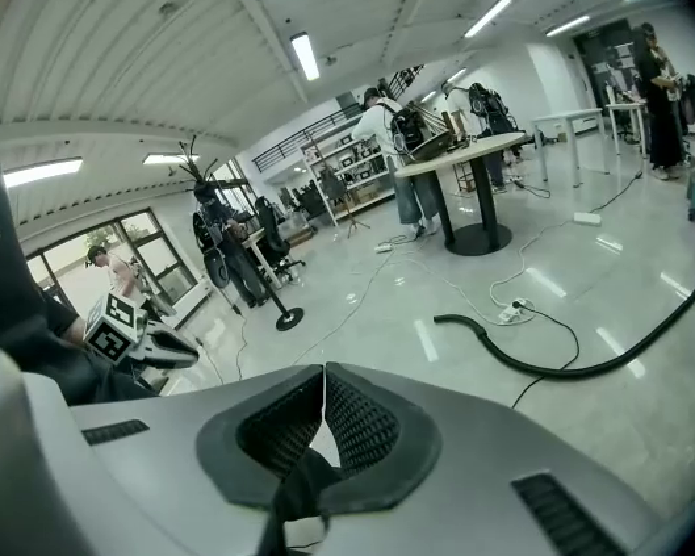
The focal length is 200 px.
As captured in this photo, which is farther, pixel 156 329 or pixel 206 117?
pixel 206 117

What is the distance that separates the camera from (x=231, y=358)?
1.661 meters

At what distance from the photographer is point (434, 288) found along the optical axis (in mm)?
1401

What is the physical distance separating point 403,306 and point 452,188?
2.763 meters

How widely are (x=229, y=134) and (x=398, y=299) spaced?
4.576m

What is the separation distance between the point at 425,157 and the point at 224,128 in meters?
3.849

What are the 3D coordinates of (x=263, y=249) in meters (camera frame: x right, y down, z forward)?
(-1.192, -0.407, 2.644)

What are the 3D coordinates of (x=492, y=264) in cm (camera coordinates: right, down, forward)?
(106.1, -8.3, 131.2)

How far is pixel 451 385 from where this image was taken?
818 mm

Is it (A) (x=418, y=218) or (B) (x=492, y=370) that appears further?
(A) (x=418, y=218)

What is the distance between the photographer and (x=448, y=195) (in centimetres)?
290.2

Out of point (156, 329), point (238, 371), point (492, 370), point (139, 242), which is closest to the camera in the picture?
point (156, 329)

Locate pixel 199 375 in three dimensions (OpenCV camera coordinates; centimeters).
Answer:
(-146.1, 101.2, 158.1)

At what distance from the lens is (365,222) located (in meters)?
3.573

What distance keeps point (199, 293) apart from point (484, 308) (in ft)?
16.433

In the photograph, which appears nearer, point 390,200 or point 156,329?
point 156,329

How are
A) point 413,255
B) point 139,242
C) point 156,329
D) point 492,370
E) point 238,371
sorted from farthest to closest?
point 139,242, point 413,255, point 238,371, point 492,370, point 156,329

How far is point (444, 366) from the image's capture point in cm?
91.3

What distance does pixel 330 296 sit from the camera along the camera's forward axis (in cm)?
193.3

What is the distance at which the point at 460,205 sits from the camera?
2.395 m

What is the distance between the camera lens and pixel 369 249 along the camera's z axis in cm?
249.0

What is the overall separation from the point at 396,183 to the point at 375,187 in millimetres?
2437

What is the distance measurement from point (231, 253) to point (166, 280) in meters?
2.937
